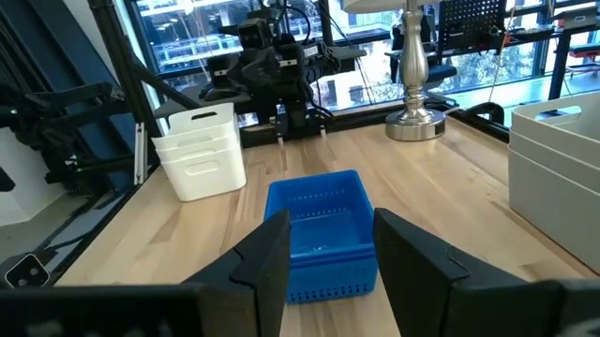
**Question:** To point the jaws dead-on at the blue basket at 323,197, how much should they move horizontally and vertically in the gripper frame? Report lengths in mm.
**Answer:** Move 14 millimetres to the right and 122 millimetres down.

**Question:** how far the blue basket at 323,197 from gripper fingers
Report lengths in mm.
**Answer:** Close to 298 millimetres.

